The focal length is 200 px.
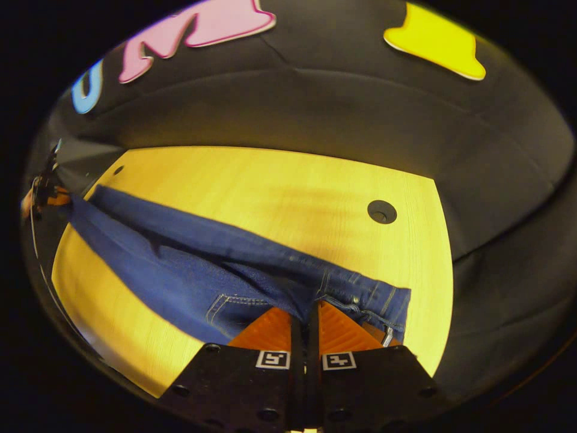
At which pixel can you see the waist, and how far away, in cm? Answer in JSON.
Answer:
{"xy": [369, 298], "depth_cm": 18.4}

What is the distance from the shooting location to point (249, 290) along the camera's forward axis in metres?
0.159

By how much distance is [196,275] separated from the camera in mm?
168

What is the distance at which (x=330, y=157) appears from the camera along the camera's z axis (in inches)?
14.30

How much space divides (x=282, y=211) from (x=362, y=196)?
5.34 inches

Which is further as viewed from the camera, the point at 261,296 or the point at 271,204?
the point at 271,204

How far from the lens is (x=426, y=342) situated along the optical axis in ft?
0.482

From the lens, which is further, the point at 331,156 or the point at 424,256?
the point at 331,156

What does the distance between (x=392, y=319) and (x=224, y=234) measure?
24.3cm

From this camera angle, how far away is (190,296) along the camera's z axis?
16.5cm

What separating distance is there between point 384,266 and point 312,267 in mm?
100

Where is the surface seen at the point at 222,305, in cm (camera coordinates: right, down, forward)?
(-6.5, 9.5, 15.8)

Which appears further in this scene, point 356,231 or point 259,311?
point 356,231

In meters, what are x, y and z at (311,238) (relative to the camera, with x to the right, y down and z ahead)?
(0.031, 0.034, 0.258)

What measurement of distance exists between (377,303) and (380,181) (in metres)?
0.240

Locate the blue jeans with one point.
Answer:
[177, 264]

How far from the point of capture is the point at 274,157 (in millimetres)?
366

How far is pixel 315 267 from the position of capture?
0.218 m

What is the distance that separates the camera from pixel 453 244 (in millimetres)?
377
